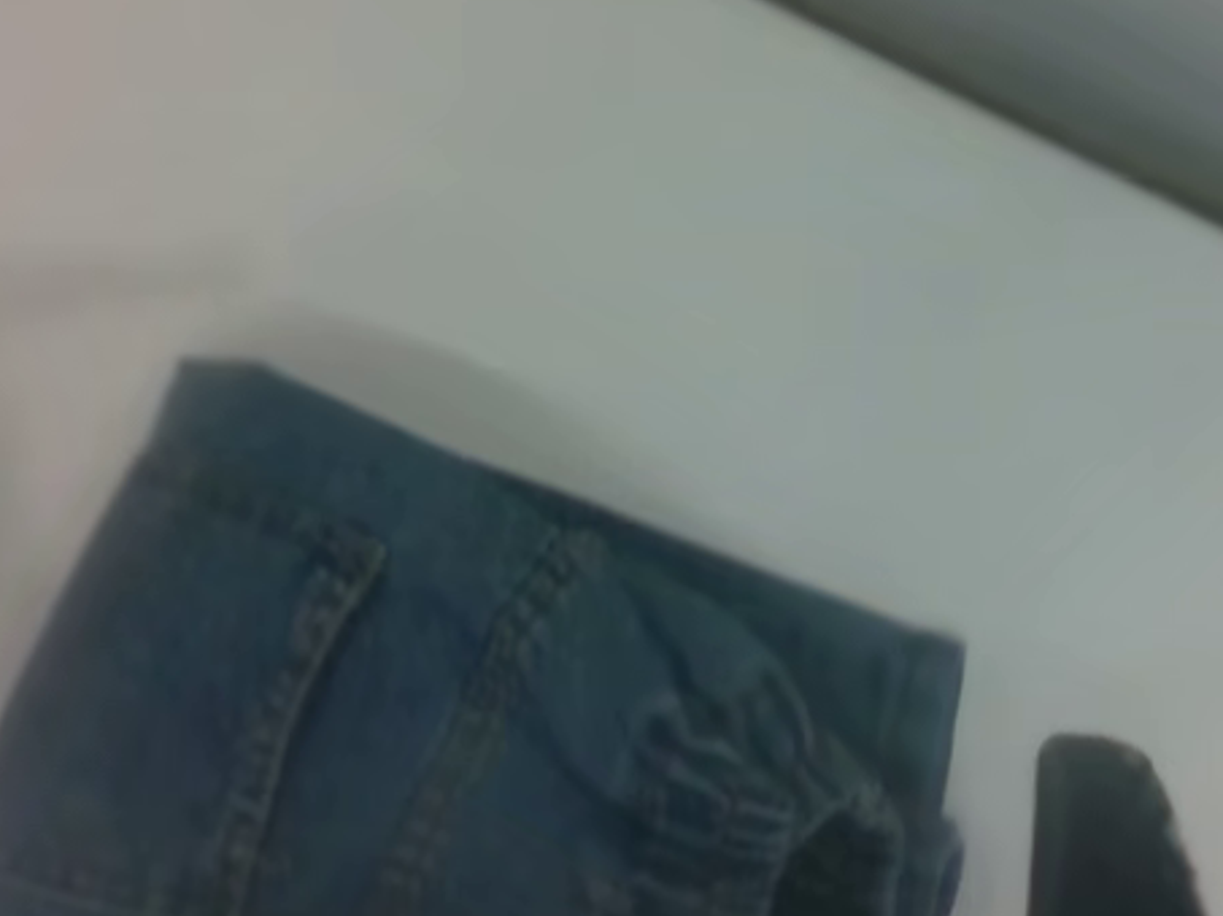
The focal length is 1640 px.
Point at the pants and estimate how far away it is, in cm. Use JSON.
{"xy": [349, 774], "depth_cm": 45.8}
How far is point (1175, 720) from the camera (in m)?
0.551
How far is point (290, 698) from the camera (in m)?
0.455
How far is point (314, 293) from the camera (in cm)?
54.6
